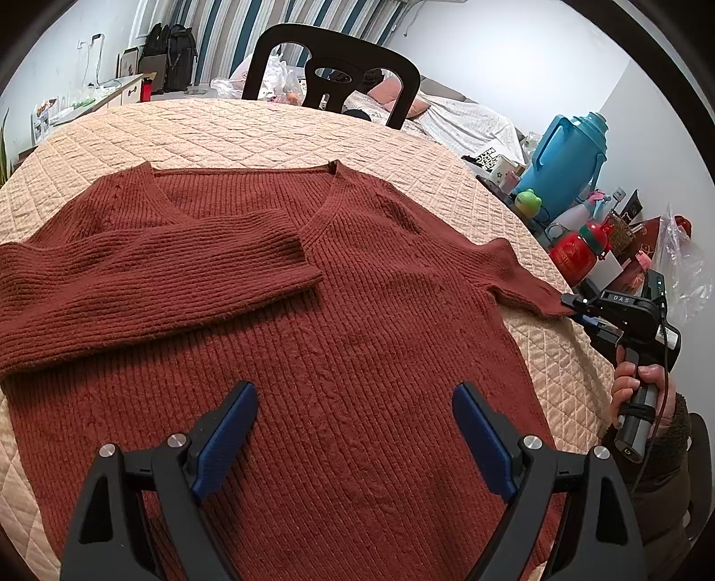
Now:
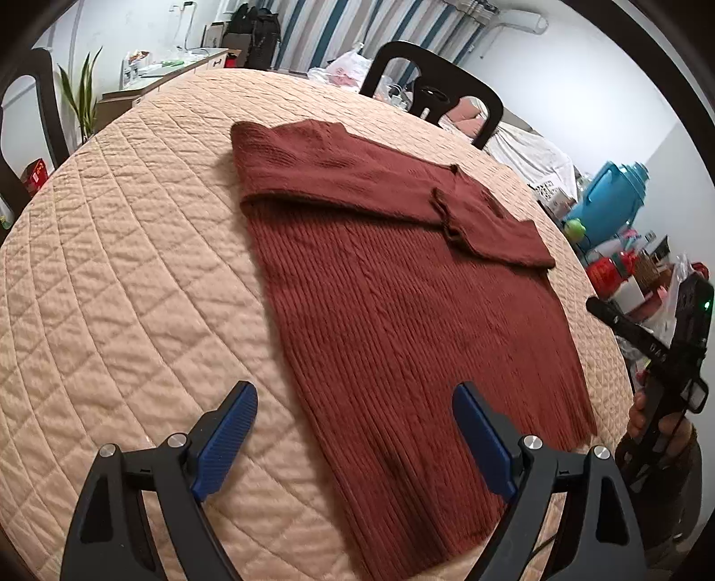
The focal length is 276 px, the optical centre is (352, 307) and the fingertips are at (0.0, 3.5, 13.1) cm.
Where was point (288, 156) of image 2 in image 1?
[29, 285]
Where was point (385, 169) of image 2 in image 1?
[187, 220]
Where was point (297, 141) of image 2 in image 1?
[59, 237]
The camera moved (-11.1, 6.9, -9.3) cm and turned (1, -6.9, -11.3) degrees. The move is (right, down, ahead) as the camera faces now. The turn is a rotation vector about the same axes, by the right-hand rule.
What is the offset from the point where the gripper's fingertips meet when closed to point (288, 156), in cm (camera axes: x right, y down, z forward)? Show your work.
In image 1: (29, 285)
Lens distortion: too large to triangulate
Estimated depth: about 18.0 cm
Right of the camera: about -4.8 cm
Down from the camera: about -11.3 cm
From the fingertips = (right, down, depth) - fingertips = (-4.8, -11.3, 18.0) - (0.0, 3.5, 13.1) = (-4.8, -14.8, 4.9) cm
Would closing now pinch that exact spot? no
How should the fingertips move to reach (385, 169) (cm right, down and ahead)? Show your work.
In image 1: (187, 220)
Lens distortion: too large to triangulate
Estimated depth: about 24.5 cm
Right of the camera: about 3.2 cm
Down from the camera: about -13.6 cm
From the fingertips = (right, down, depth) - fingertips = (3.2, -13.6, 24.5) - (0.0, 3.5, 13.1) = (3.2, -17.1, 11.4) cm
Would closing now pinch that exact spot? no
